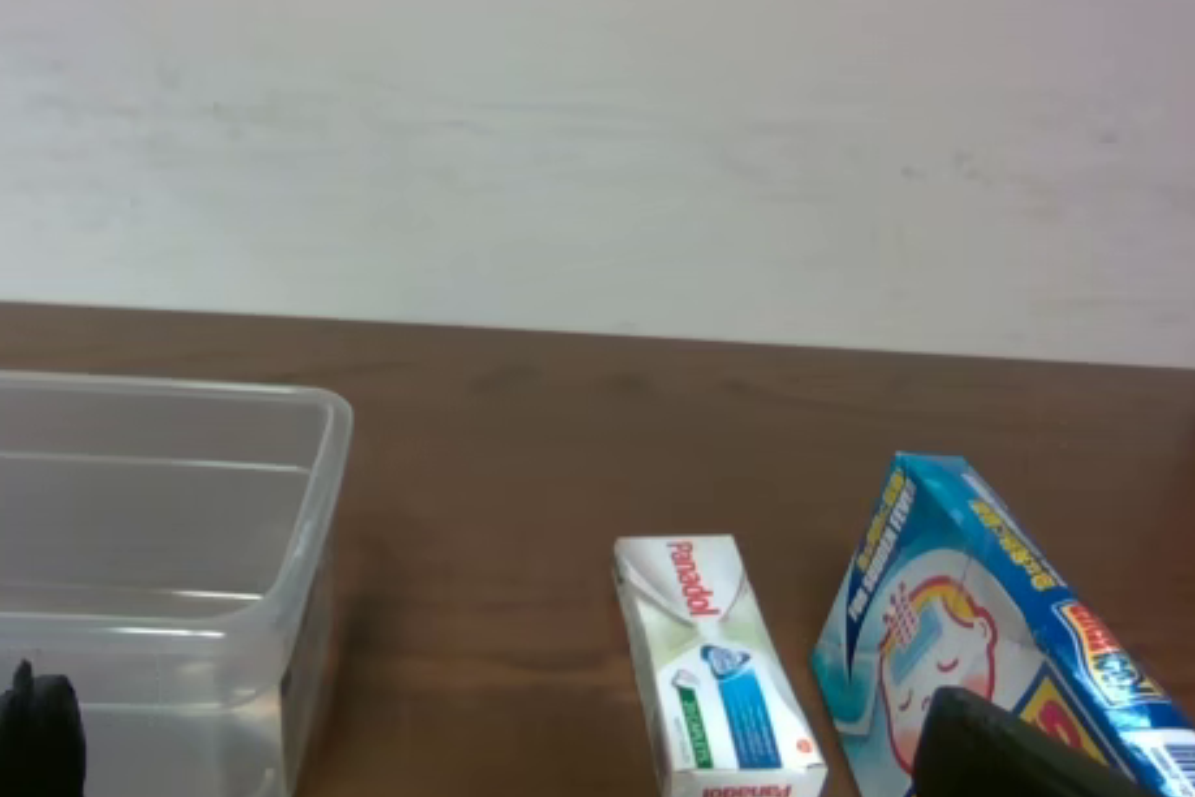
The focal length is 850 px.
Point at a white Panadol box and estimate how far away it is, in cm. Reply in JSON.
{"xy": [740, 759], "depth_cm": 27.0}
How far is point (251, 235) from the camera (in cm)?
58.4
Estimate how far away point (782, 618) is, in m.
0.366
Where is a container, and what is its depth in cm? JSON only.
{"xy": [74, 522], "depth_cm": 33.8}
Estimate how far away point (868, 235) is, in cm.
58.0
